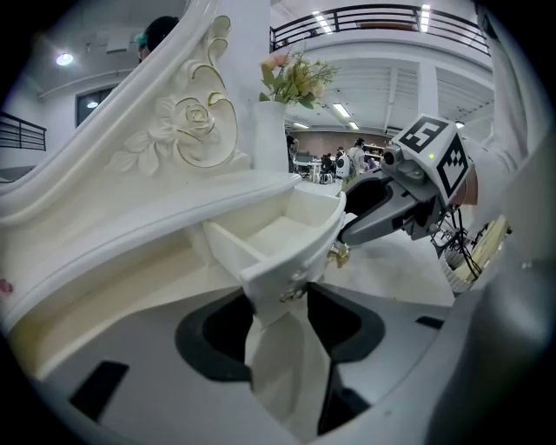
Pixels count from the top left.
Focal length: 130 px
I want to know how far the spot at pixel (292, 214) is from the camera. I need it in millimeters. 200
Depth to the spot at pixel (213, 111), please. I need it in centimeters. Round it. 17
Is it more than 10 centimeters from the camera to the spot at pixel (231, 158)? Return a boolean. true
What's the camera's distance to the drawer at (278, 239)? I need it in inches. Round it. 6
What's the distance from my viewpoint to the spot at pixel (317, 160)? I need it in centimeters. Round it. 454
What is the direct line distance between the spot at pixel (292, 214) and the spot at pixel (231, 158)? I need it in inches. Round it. 6
